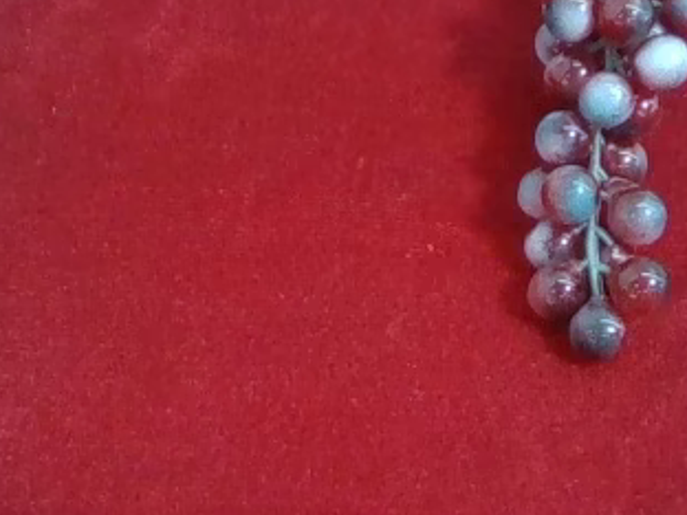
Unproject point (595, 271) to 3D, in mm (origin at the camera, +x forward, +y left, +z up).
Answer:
(427, -80, -5)

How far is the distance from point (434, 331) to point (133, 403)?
3.88 inches

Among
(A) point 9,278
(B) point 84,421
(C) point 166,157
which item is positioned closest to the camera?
(B) point 84,421

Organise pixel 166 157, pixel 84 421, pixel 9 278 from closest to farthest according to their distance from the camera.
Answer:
pixel 84 421 < pixel 9 278 < pixel 166 157

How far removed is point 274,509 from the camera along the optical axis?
390mm

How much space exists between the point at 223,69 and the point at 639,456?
0.683 ft

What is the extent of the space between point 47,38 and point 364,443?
20.6 cm

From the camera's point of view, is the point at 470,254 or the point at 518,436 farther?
the point at 470,254

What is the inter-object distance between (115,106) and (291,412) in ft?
0.468

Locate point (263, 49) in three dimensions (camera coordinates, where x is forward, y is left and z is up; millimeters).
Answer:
(505, 30, 77)

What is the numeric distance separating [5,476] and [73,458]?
20 millimetres

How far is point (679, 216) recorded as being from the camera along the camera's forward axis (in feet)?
1.518

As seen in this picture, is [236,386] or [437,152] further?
[437,152]

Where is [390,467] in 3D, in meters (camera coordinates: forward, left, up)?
(0.400, -0.014, -0.063)

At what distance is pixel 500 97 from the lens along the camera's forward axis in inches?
19.42

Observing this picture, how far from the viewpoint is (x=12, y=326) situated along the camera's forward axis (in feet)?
1.398

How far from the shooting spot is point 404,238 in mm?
453

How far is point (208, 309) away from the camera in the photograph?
43.3 centimetres

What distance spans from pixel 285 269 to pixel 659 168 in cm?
13.8

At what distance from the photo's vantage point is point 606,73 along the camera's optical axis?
1.450ft

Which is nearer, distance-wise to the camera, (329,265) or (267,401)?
(267,401)

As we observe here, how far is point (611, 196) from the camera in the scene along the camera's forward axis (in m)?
0.436

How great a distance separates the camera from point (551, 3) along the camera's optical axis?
1.505 ft
